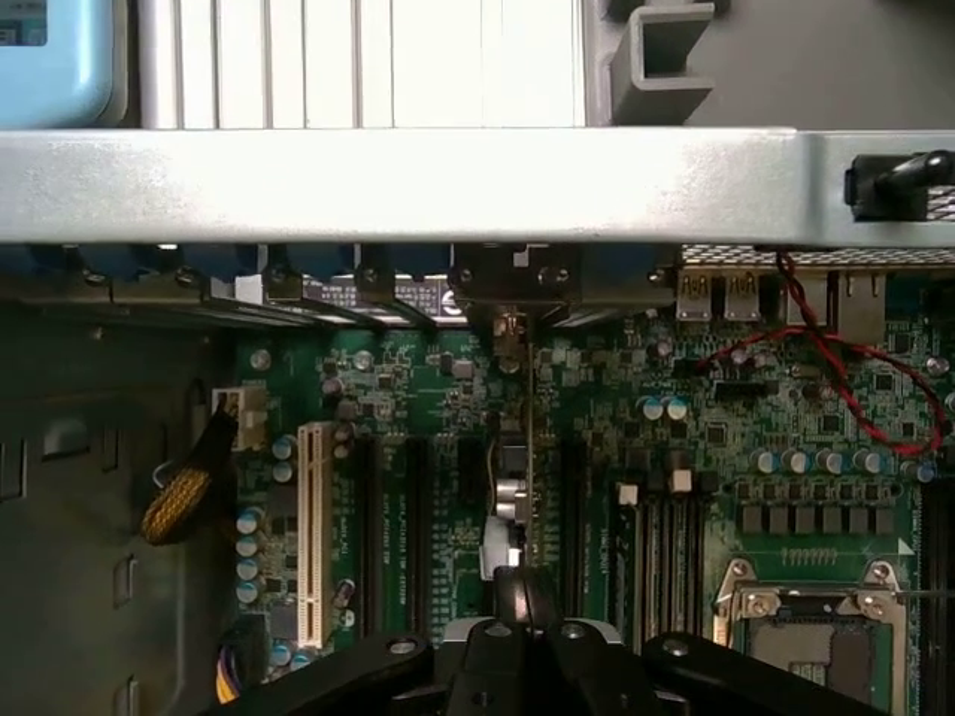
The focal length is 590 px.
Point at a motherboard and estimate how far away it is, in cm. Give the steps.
Location: (721, 506)
Edge pixels: (239, 481), (924, 522)
Apparent size = √((924 − 239)² + (522 − 481)²) = 686 px
Actual size ≈ 27.7 cm
Depth = focal length × actual size ÷ apparent size = 590 × 27.7 ÷ 686 = 23.8 cm
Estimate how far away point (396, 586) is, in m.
0.24
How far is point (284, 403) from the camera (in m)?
0.24
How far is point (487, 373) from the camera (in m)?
0.24
